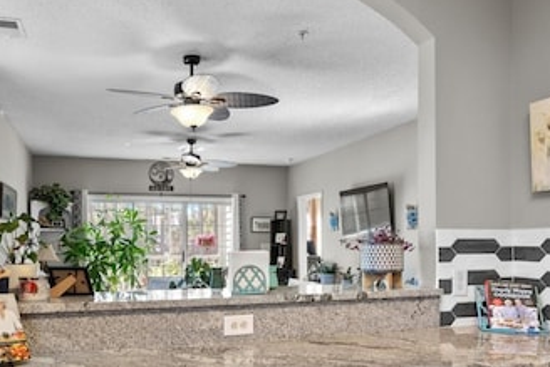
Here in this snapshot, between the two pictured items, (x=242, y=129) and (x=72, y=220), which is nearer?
(x=242, y=129)

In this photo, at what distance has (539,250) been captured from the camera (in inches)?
99.1

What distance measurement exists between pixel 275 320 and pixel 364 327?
39cm

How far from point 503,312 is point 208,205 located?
7.12m

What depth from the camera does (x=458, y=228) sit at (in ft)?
8.37

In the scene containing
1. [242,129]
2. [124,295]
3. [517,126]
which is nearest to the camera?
[124,295]

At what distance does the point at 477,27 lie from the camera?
2.70 m

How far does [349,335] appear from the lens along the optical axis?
2.27 metres

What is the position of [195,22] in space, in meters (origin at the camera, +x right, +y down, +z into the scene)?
(-0.47, -0.93, 3.43)

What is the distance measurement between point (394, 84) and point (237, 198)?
4.75 metres

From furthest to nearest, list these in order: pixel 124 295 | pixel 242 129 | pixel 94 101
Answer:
pixel 242 129
pixel 94 101
pixel 124 295

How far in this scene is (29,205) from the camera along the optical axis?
7.53 metres

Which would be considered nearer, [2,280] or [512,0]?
[2,280]

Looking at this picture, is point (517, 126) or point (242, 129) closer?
point (517, 126)

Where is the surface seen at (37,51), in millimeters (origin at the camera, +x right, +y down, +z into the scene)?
(-1591, -881, 3844)

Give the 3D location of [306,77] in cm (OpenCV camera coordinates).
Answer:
(24, -82, 463)

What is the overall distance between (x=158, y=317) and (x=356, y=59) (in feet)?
9.13

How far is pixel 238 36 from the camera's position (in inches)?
145

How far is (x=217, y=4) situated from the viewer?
10.4ft

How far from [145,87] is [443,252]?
10.2 feet

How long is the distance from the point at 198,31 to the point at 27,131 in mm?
3715

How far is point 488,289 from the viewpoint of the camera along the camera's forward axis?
248cm

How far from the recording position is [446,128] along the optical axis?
2.57 m
